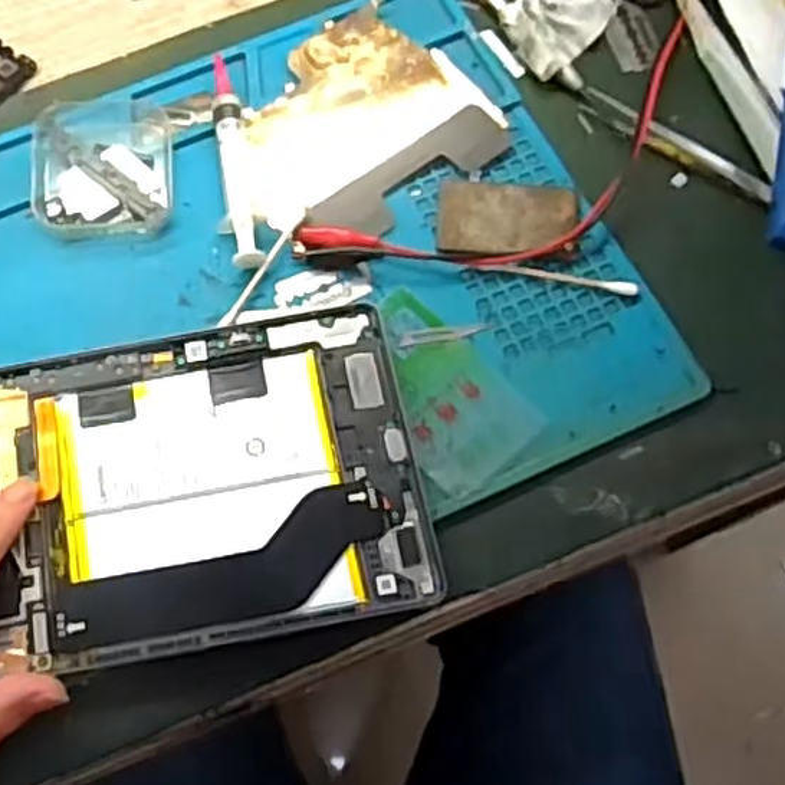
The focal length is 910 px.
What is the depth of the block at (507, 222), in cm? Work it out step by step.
Edges: (436, 211), (579, 222)
Actual span ≈ 6.4 cm
Span in the image = √((579 − 436)² + (222 − 211)²) = 143 px
Distance from the camera = focal length × actual span / span in the image = 910 × 6.4 / 143 = 40.7 cm
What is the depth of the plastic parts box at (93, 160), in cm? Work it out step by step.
Edges: (31, 168), (172, 168)
Actual span ≈ 6.4 cm
Span in the image = 172 − 31 = 141 px
Distance from the camera = focal length × actual span / span in the image = 910 × 6.4 / 141 = 41.3 cm
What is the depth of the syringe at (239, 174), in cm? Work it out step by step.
Edges: (220, 54), (248, 269)
Actual span ≈ 9.9 cm
Span in the image = √((248 − 220)² + (269 − 54)²) = 217 px
Distance from the camera = focal length × actual span / span in the image = 910 × 9.9 / 217 = 41.5 cm
